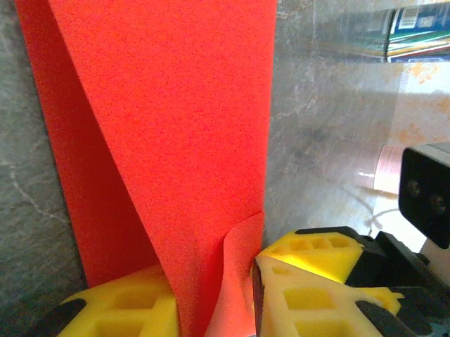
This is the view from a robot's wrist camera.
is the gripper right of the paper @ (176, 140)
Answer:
yes
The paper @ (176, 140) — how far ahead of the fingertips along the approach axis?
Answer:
13 mm
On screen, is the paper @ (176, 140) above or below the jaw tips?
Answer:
above
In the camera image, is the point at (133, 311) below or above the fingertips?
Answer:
below
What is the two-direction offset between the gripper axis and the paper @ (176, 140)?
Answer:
left: 15 mm, then up: 42 mm
